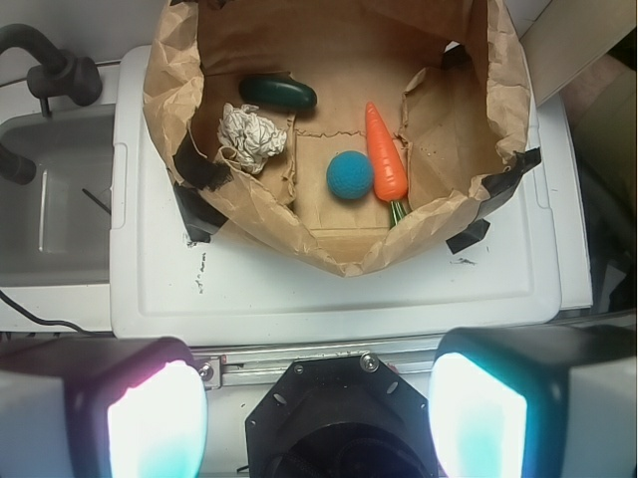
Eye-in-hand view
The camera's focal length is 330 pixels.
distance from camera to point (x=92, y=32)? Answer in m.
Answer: ~0.299 meters
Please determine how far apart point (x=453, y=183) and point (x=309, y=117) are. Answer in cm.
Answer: ~14.7 centimeters
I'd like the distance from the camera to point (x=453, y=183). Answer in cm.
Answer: ~29.8 centimeters
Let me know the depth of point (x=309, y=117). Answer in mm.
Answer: ~307 millimeters
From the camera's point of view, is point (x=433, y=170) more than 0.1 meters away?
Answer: yes
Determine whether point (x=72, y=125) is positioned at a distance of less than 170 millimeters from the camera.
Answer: no
